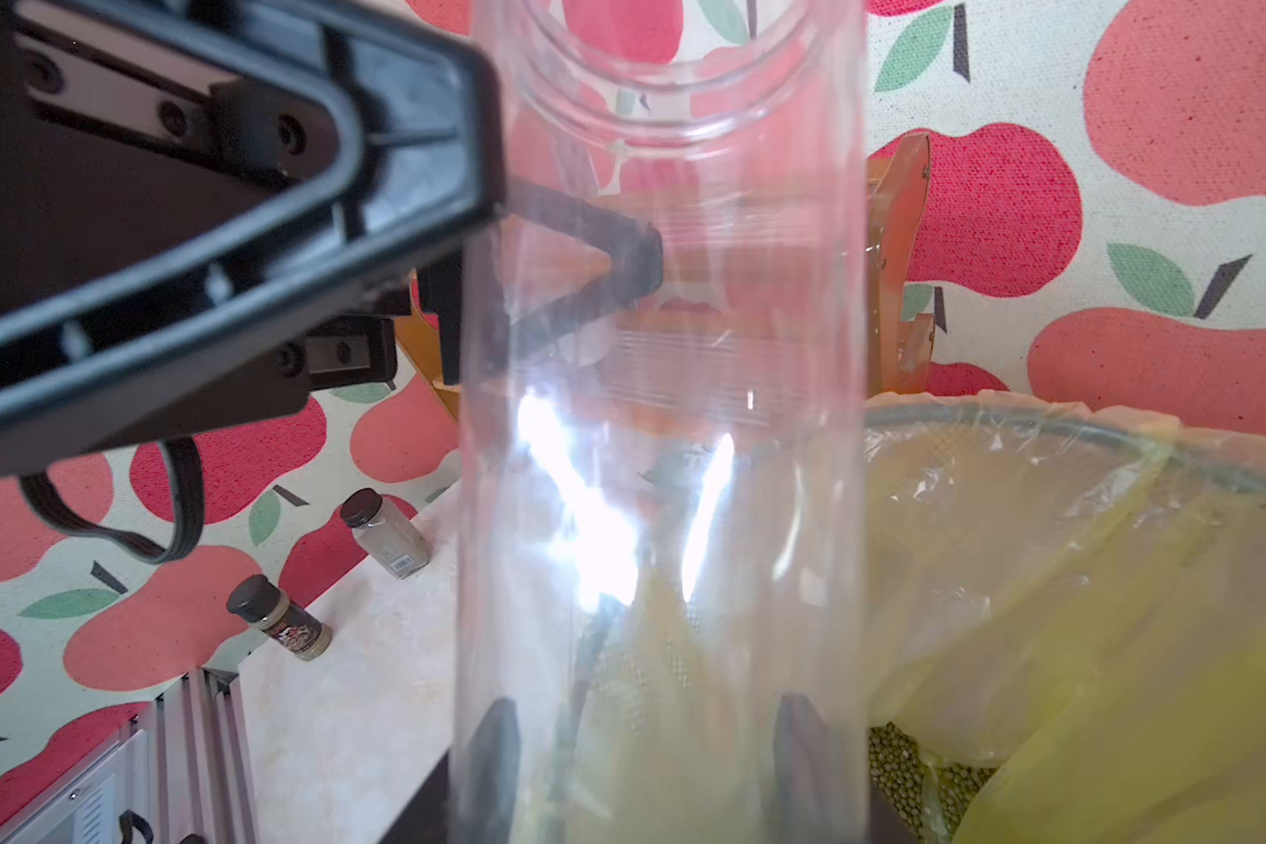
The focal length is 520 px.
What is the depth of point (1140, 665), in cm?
18.4
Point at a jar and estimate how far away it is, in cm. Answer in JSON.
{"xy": [385, 534], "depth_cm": 57.9}
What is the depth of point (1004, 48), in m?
0.352
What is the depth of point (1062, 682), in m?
0.207
